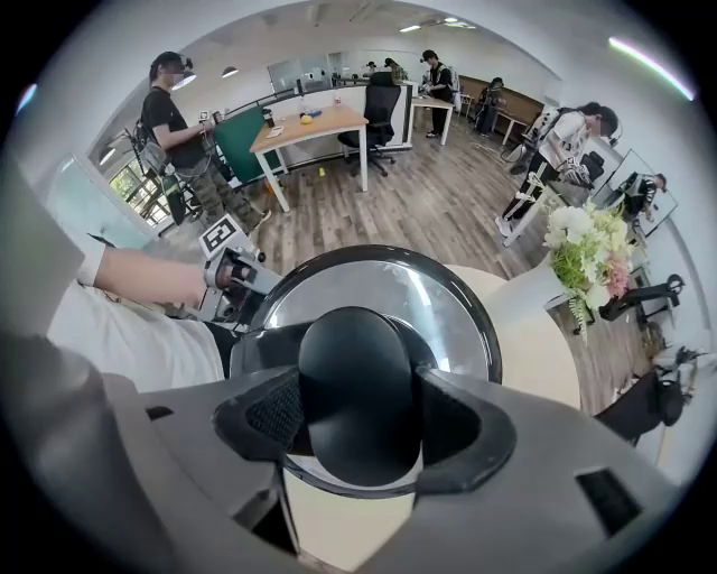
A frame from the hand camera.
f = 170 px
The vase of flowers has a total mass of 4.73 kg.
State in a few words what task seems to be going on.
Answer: Gripping a lid by its knob
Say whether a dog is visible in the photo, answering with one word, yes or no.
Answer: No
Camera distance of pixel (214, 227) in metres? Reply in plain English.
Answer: It's roughly 0.213 m from the lens.
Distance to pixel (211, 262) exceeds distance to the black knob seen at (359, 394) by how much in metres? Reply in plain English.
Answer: Looks like 0.099 m.
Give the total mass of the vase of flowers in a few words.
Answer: 4.73 kg
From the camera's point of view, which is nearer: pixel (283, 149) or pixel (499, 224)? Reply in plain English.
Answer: Pixel (499, 224) is the nearer one.
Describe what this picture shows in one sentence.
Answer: A fisheye view shows a gripper at a black knob on a glass lid over a pale round table, with a vase of flowers beside it and several people working in a room with a wood-look floor.
